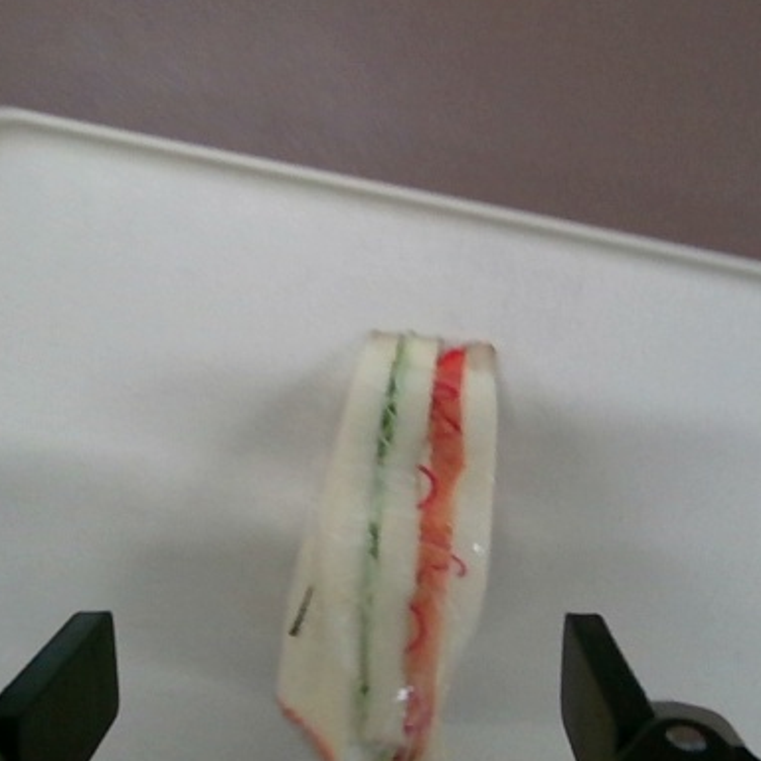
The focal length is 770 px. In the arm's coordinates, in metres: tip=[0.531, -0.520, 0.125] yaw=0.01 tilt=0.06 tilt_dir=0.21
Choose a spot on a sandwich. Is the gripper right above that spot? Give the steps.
Sandwich: pixel (402, 578)
Going straight down, the gripper lands at: (347, 498)
Gap right in the picture ~ 0.017 m
Gap up in the picture ~ -0.023 m
Picture right, in the arm's axes = (cos(yaw), sin(yaw)) = (cos(0.01), sin(0.01)) = (1.000, 0.010)
Picture up, in the arm's axes = (-sin(yaw), cos(yaw)) = (-0.010, 1.000)
Move = gap right * picture right + gap up * picture up = 0.017 * (1.000, 0.010) + (-0.023) * (-0.010, 1.000) = (0.017, -0.023) m
Goal = tip + move = (0.531, -0.520) + (0.017, -0.023) = (0.548, -0.543) m
Distance to move = sqrt(0.017**2 + (-0.023)**2) = 0.029 m
Lined up (within 0.02 m)? 0.029 >= 0.02, so no
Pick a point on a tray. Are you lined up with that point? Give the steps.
Tray: pixel (121, 331)
Going straight down, the gripper lands at: (347, 498)
Gap right in the picture ~ -0.080 m
Gap up in the picture ~ 0.053 m
Picture right, in the arm's axes = (cos(yaw), sin(yaw)) = (cos(0.01), sin(0.01)) = (1.000, 0.010)
Picture up, in the arm's axes = (-sin(yaw), cos(yaw)) = (-0.010, 1.000)
Move = gap right * picture right + gap up * picture up = -0.080 * (1.000, 0.010) + 0.053 * (-0.010, 1.000) = (-0.081, 0.052) m
Goal = tip + move = (0.531, -0.520) + (-0.081, 0.052) = (0.450, -0.468) m
Distance to move = sqrt((-0.081)**2 + 0.052**2) = 0.096 m
Lined up (within 0.02 m)? 0.096 >= 0.02, so no
